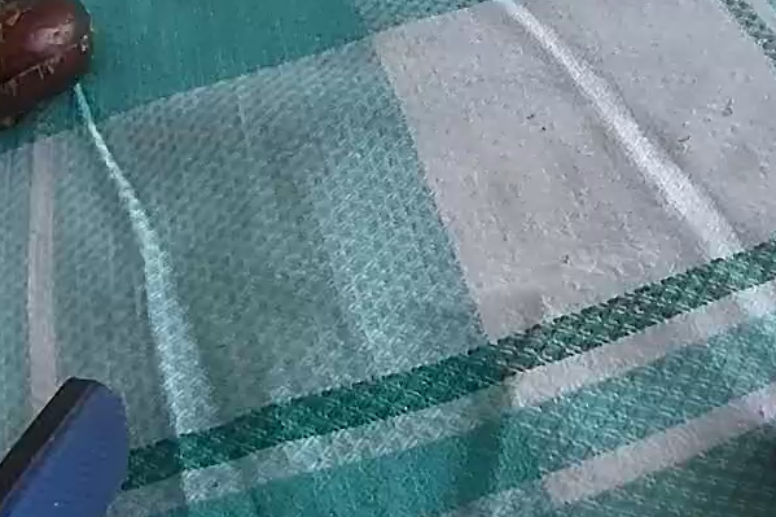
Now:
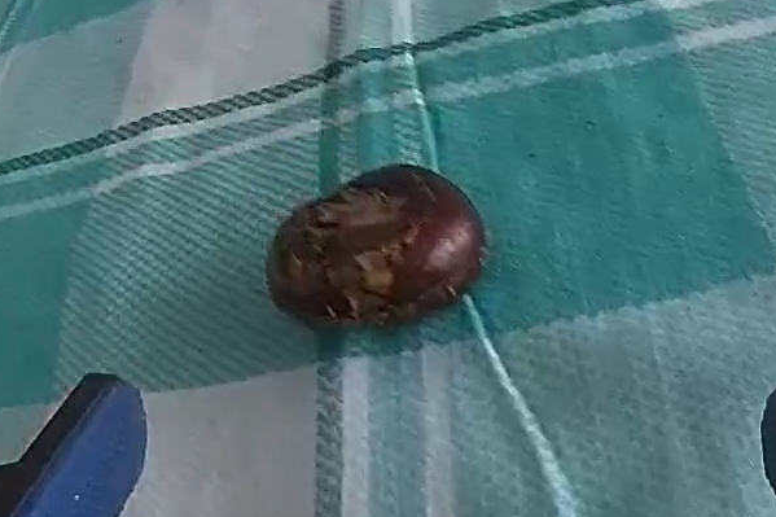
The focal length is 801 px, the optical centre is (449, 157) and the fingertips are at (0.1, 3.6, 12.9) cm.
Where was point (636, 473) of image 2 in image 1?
[219, 221]
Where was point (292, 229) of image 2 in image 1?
out of view
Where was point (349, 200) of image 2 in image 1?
out of view
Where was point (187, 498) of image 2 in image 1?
out of view
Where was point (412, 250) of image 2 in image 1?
[13, 31]
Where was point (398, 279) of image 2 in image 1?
out of view
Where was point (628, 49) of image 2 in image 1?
out of view
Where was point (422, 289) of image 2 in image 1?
[23, 68]
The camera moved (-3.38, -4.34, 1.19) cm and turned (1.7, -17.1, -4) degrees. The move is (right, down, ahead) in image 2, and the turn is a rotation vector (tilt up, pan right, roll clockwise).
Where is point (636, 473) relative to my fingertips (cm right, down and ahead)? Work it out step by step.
Match in image 1: (219, 221)
Lens distortion: too large to triangulate
Depth by eye ≈ 13.6 cm
Right of the camera ≈ 3.4 cm
Down from the camera ≈ 5.8 cm
Offset = (right, down, depth) − fingertips = (3.4, 5.8, 13.6) − (0.1, 3.6, 12.9) = (3.3, 2.2, 0.7) cm
Between the fingers? no
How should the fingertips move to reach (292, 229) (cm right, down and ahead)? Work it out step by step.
Match in image 1: out of view, so can't triangulate
Depth by eye ≈ 16.5 cm
Right of the camera = (x − centre x) × depth / focal length = (292 − 449) × 16.5 / 801 = -3.2 cm
Down from the camera = (y − centre y) × depth / focal length = (229 − 157) × 16.5 / 801 = 1.5 cm
Offset = (right, down, depth) − fingertips = (-3.2, 1.5, 16.5) − (0.1, 3.6, 12.9) = (-3.3, -2.1, 3.6) cm
Between the fingers? no
